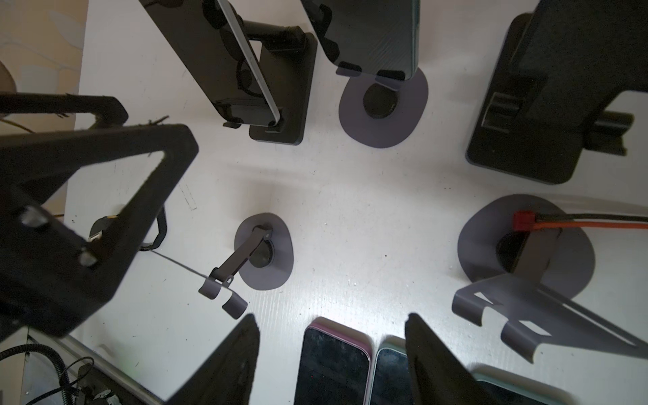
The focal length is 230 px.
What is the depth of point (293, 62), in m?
0.26
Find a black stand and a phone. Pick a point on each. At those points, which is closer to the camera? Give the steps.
Black stand: at (557, 82), depth: about 12.2 cm
Phone: at (336, 357), depth: about 22.1 cm
Depths: 12.2 < 22.1
Closer: black stand
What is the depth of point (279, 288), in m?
0.26
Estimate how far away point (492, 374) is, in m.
0.18
